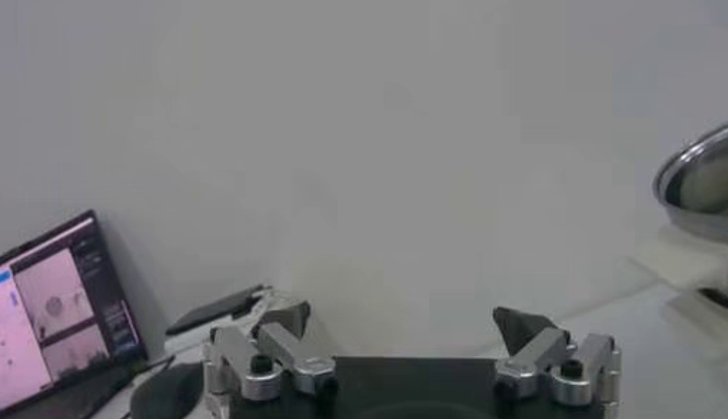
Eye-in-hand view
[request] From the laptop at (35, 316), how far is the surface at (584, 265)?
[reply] 86.2 cm
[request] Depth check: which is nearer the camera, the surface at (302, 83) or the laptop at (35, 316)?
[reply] the surface at (302, 83)
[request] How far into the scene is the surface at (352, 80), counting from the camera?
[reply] 64.7 cm
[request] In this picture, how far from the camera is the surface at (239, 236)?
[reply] 72.7 cm
